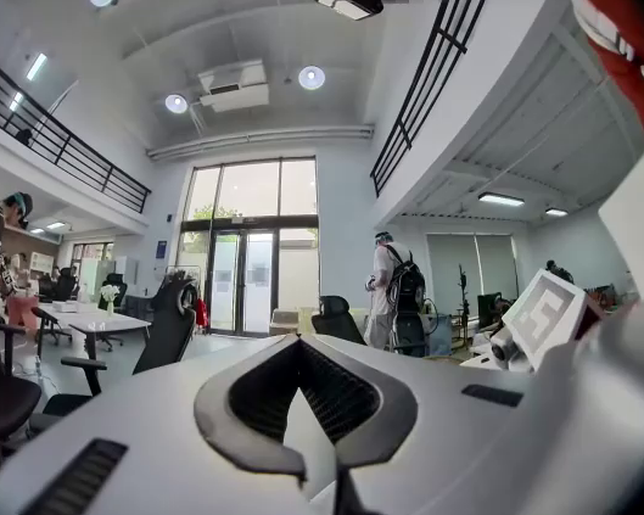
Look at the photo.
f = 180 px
As far as I can tell, the surface at (186, 244) is 3.74 m from the camera.
From the viewpoint of this photo, the surface at (358, 185) is 4.06 m away.
The photo places the surface at (189, 251) at a depth of 3.72 m.
Seen from the camera, the surface at (214, 191) lies at a depth of 3.99 m.
The estimated depth of the surface at (435, 275) from the camera is 3.86 m.
The distance from the surface at (200, 201) to the surface at (435, 275) is 5.91 m.
